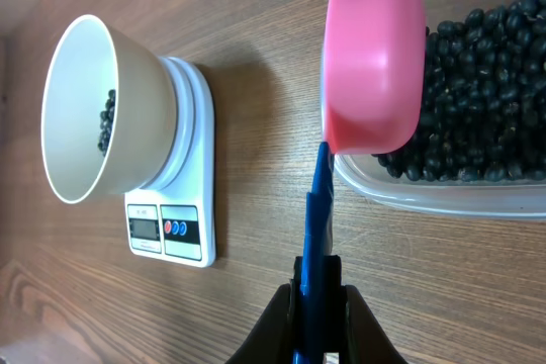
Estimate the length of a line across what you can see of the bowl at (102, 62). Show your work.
Real size ≈ 13.6 cm
Edges: (109, 26), (109, 194)
Size in the image = 194 - 26 = 168 px
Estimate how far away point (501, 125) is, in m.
0.17
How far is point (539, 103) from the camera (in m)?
0.16
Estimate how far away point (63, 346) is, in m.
0.56
